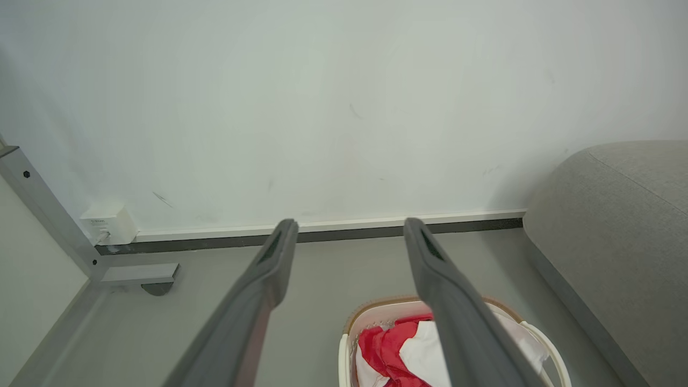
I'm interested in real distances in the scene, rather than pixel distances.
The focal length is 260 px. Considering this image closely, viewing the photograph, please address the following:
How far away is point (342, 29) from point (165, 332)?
717mm

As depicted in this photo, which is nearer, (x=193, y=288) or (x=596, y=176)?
(x=596, y=176)

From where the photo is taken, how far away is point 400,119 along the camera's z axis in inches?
22.80

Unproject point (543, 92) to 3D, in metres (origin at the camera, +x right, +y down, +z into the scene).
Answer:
(0.442, -0.253, 0.564)

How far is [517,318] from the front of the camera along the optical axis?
41.5 centimetres

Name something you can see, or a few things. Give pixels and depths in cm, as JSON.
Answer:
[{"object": "basket", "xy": [343, 355], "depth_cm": 36.1}, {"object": "seat", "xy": [618, 226], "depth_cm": 41.9}]

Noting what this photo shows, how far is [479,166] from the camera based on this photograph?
2.195ft

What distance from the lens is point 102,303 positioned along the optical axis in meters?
0.609

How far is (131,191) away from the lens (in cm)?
63.0

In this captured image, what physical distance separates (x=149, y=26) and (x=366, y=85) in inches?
15.99

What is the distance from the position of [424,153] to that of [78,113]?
75.6 centimetres

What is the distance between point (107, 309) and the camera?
596mm

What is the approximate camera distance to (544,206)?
0.573 meters

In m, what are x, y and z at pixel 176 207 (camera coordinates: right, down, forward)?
(-0.432, 0.004, 0.667)

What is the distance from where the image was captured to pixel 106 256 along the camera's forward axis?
2.232 ft

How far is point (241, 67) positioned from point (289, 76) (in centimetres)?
9.1

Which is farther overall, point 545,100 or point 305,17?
point 545,100

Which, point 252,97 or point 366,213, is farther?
point 366,213
